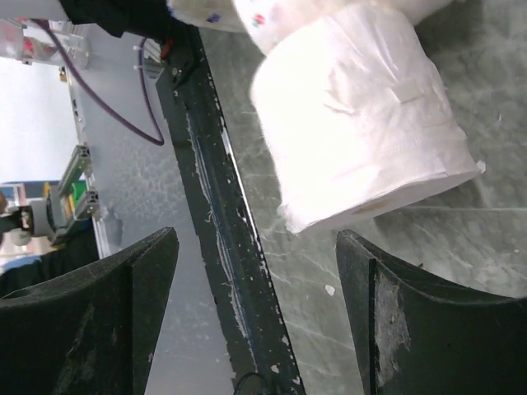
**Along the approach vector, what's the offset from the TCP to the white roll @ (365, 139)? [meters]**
Roughly 0.035 meters ahead of the tips.

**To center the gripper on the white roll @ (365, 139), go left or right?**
For the white roll @ (365, 139), it's right.

